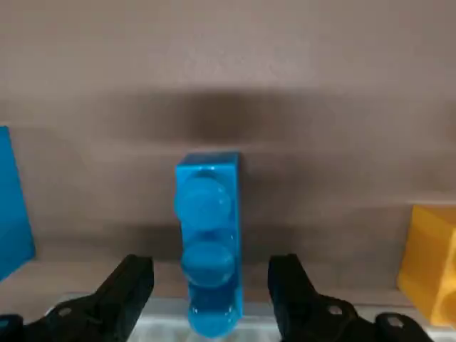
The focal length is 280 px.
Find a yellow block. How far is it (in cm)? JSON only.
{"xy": [426, 279], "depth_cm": 16.6}
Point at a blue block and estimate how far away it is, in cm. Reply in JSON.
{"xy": [206, 201], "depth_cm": 12.4}
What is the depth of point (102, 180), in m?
0.183
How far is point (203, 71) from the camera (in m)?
0.164
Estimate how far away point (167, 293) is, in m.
0.203
